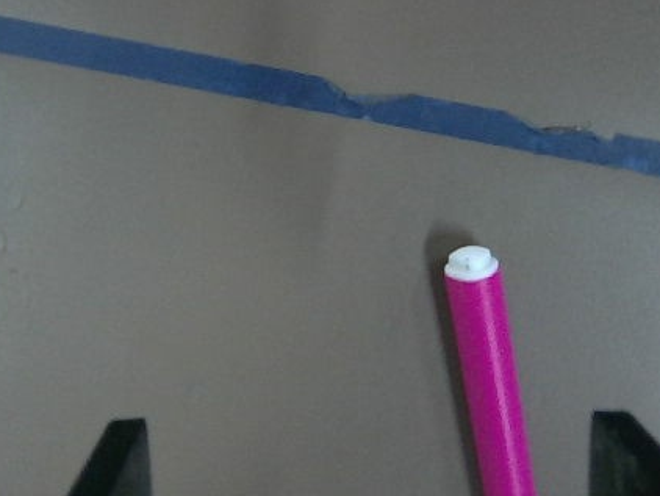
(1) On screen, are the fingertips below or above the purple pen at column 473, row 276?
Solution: Below.
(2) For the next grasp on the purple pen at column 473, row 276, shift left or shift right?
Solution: Right.
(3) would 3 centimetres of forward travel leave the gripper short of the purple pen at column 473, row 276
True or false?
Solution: True.
